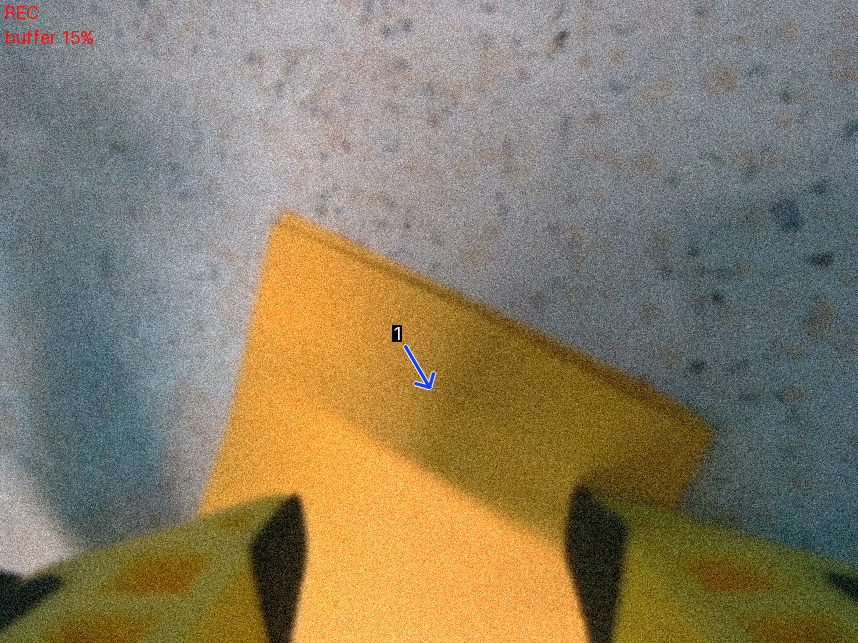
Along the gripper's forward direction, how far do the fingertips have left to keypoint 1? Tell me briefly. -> Around 0.8 inches to go.
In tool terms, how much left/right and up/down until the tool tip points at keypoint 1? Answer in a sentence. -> Move 0.1 inches to the left and 0.6 inches up.
